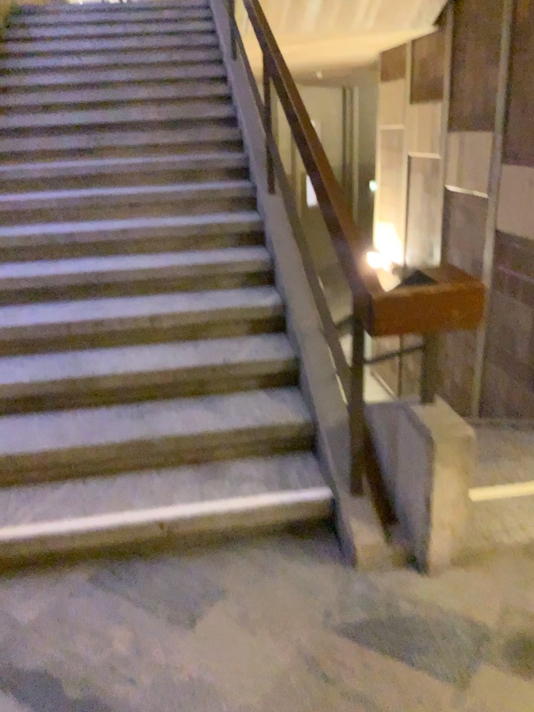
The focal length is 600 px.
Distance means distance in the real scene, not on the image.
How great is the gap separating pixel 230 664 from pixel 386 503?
2.89 feet

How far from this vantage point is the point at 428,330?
1648 mm

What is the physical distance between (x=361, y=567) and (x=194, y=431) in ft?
2.67

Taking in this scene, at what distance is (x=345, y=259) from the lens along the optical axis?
5.93 ft

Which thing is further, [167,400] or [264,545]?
[167,400]

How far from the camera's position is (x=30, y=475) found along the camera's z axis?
2.31m

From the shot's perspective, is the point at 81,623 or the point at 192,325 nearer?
the point at 81,623

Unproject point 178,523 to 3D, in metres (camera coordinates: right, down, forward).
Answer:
(-0.31, 0.62, 2.10)

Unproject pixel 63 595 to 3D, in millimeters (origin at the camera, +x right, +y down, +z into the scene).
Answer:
(-649, 794, 1915)

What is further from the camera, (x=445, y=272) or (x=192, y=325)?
(x=192, y=325)

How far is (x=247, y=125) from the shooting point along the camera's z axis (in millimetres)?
3949

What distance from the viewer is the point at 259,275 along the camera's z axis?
313cm

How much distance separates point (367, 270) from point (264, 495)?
0.93 meters

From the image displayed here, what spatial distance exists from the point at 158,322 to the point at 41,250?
944 mm

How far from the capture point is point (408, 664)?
161 centimetres

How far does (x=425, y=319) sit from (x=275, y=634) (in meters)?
1.00

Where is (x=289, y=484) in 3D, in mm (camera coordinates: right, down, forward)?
(88, 508, 2229)

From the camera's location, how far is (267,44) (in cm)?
275

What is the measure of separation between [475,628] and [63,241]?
2.71m

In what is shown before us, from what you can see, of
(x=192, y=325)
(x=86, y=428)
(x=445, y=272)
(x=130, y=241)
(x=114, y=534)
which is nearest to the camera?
(x=445, y=272)

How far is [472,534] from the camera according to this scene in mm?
2086

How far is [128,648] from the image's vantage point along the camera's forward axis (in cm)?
171

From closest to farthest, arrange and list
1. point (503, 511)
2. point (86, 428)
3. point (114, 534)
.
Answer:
point (114, 534) < point (503, 511) < point (86, 428)
